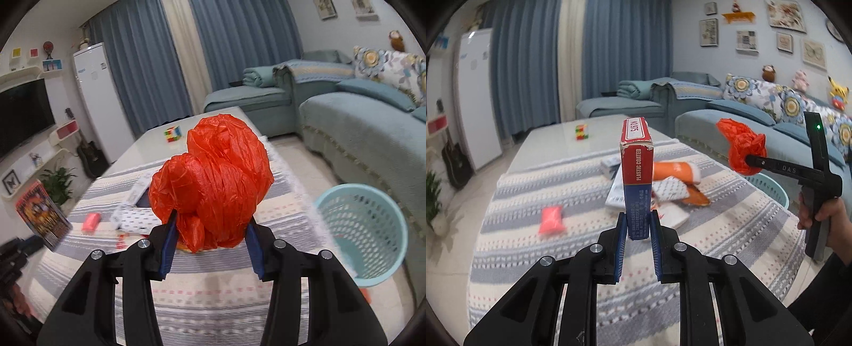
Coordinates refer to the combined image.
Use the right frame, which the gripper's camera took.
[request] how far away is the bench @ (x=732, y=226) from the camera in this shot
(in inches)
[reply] about 10.6 inches
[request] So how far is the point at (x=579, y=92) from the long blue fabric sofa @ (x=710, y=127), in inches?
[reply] about 71.4 inches
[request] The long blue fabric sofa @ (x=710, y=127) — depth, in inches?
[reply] about 40.8 inches
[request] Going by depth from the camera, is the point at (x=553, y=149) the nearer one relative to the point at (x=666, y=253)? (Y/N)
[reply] N
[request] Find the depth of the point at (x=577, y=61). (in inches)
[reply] about 67.2 inches
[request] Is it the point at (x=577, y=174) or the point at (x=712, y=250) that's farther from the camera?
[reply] the point at (x=577, y=174)
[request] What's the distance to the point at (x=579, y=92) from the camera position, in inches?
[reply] about 77.2 inches
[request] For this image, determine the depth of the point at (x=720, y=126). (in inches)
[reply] about 11.3 inches
